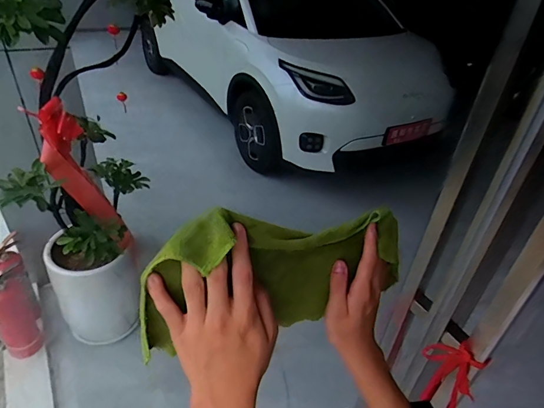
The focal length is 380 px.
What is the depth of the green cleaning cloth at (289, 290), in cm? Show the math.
Edges: (139, 296), (397, 229)
Real span ≈ 27.2 cm
Span in pixels = √((397 − 139)² + (296 − 229)²) = 267 px
Depth = focal length × real span ÷ span in pixels = 380 × 27.2 ÷ 267 = 38.7 cm
